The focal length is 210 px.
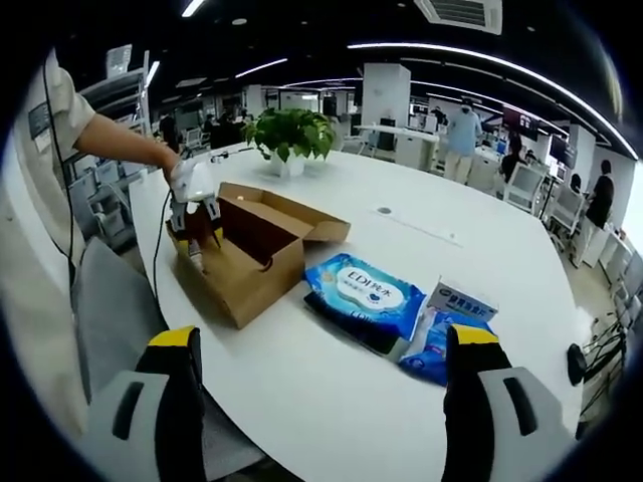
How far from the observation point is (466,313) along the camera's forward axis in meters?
0.260

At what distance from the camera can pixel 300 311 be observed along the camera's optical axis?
1.052ft

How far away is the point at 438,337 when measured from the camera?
0.714 feet

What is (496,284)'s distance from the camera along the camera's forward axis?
0.342m

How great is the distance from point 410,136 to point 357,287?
3115mm

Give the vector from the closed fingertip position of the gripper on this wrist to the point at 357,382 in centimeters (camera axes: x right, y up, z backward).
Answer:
(3.3, -13.1, -9.6)

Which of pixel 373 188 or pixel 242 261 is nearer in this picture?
pixel 242 261

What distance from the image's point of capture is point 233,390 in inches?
8.03

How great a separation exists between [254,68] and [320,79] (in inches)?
77.86

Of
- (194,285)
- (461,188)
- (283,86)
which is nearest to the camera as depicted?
(194,285)

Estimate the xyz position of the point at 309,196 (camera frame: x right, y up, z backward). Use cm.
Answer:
(-4.1, 13.3, -68.0)

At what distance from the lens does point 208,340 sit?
0.262 metres

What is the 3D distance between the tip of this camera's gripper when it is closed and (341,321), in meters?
0.172

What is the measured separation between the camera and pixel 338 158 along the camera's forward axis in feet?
3.693

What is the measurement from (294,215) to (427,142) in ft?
10.191

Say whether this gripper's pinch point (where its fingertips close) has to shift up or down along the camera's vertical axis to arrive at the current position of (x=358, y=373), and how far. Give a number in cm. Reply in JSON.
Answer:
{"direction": "down", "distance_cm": 12.3}

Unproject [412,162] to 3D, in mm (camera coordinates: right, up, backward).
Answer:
(1358, 1136, -2868)

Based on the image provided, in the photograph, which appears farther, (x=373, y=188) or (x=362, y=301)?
(x=373, y=188)

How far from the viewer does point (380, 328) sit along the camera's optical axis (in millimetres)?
245

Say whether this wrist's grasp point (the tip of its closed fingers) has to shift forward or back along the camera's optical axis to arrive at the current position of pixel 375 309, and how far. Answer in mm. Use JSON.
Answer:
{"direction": "forward", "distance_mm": 140}

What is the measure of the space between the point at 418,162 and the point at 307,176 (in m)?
2.613

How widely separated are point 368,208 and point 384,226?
0.335 feet

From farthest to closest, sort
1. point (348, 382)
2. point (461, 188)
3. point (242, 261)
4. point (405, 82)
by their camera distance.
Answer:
1. point (405, 82)
2. point (461, 188)
3. point (242, 261)
4. point (348, 382)

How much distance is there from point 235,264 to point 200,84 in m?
6.791

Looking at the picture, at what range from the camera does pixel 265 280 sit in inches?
11.59

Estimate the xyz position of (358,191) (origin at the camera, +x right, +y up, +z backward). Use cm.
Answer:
(12.4, 16.1, -72.4)

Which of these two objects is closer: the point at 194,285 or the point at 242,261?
the point at 194,285
